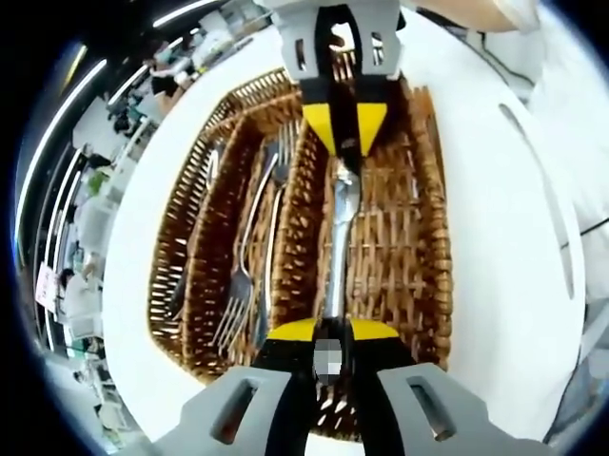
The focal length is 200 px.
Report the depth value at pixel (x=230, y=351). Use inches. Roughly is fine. 6
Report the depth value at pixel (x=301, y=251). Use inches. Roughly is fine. 5
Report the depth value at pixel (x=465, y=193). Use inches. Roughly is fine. 5
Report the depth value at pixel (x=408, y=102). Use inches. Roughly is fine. 4
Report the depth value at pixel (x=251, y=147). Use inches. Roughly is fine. 8
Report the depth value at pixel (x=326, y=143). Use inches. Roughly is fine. 6
